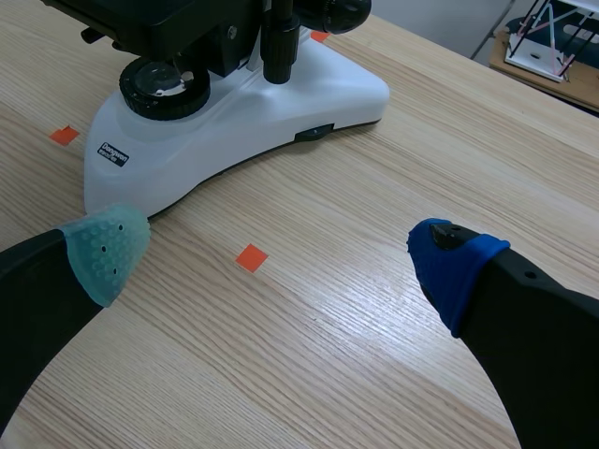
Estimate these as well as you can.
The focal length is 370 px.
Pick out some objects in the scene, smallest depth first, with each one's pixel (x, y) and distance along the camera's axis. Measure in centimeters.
1. white microscope: [213, 86]; 28.7 cm
2. orange tape square: [252, 258]; 30.1 cm
3. orange tape square: [64, 137]; 33.7 cm
4. white metal stand: [551, 64]; 107.4 cm

